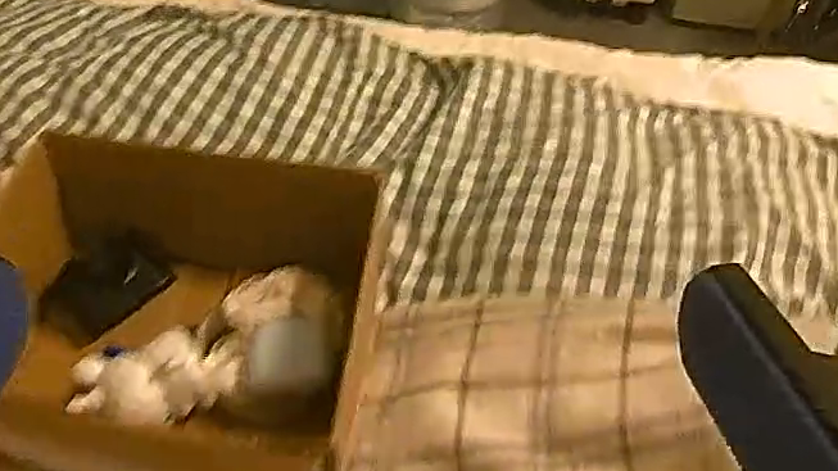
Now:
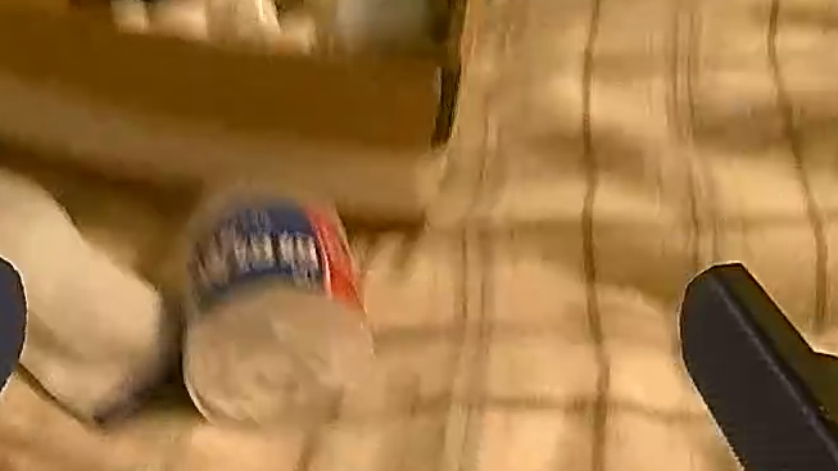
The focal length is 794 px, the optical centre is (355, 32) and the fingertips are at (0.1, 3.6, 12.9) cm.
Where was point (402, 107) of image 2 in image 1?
[300, 469]
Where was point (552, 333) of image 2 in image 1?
out of view
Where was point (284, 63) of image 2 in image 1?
[209, 442]
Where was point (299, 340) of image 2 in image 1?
out of view
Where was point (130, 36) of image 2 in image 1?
[92, 427]
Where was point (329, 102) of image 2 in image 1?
[247, 464]
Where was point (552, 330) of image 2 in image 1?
out of view
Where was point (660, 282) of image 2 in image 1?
out of view
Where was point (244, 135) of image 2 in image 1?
out of view
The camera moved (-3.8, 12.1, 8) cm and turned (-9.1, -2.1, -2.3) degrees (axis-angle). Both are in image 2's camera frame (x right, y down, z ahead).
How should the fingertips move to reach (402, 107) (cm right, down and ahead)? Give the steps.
Match in image 1: (300, 469)
Lens distortion: too large to triangulate
Estimated depth ~ 27.0 cm
Right of the camera = (x - centre x) * depth / focal length = (402 - 355) * 27.0 / 794 = 1.6 cm
Down from the camera = (y - centre y) * depth / focal length = (107 - 32) * 27.0 / 794 = 2.6 cm
From the fingertips = (right, down, depth) - fingertips = (1.6, 2.6, 27.0) - (0.1, 3.6, 12.9) = (1.5, -1.0, 14.1) cm
Is that point where the fingertips would close? no
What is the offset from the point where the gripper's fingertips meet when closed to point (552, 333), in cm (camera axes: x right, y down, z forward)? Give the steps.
Match in image 1: out of view, so can't triangulate
Estimated depth ~ 26.5 cm
Right of the camera ~ 7.1 cm
Down from the camera ~ 10.8 cm
From the fingertips = (right, down, depth) - fingertips = (7.1, 10.8, 26.5) - (0.1, 3.6, 12.9) = (7.0, 7.2, 13.6) cm
Is that point where the fingertips would close? no
